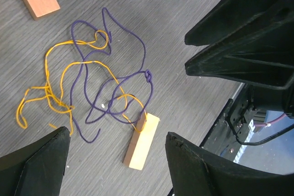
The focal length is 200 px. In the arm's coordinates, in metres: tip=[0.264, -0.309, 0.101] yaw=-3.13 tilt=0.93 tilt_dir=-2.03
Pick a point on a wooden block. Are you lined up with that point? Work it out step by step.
Wooden block: at (142, 141)
Going straight down, the gripper lands at: (77, 121)
Error right in the picture ≈ 0.084 m
Error up in the picture ≈ -0.033 m
Picture right, in the arm's axes = (cos(yaw), sin(yaw)) = (cos(-3.13), sin(-3.13)) = (-1.000, -0.012)
Picture up, in the arm's axes = (-sin(yaw), cos(yaw)) = (0.012, -1.000)
Move = error right × picture right + error up × picture up = 0.084 × (-1.000, -0.012) + (-0.033) × (0.012, -1.000) = (-0.084, 0.032) m
Target = tip + move = (0.264, -0.309) + (-0.084, 0.032) = (0.180, -0.277) m
Length of the move = √((-0.084)² + 0.032²) = 0.090 m
Lined up (within 0.02 m)? 0.090 ≥ 0.02, so no
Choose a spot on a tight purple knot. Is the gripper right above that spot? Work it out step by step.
Tight purple knot: at (148, 77)
Going straight down, the gripper lands at: (77, 121)
Error right in the picture ≈ 0.101 m
Error up in the picture ≈ 0.054 m
Picture right, in the arm's axes = (cos(yaw), sin(yaw)) = (cos(-3.13), sin(-3.13)) = (-1.000, -0.012)
Picture up, in the arm's axes = (-sin(yaw), cos(yaw)) = (0.012, -1.000)
Move = error right × picture right + error up × picture up = 0.101 × (-1.000, -0.012) + 0.054 × (0.012, -1.000) = (-0.100, -0.055) m
Target = tip + move = (0.264, -0.309) + (-0.100, -0.055) = (0.164, -0.364) m
Length of the move = √((-0.100)² + (-0.055)²) = 0.114 m
Lined up (within 0.02 m)? 0.114 ≥ 0.02, so no
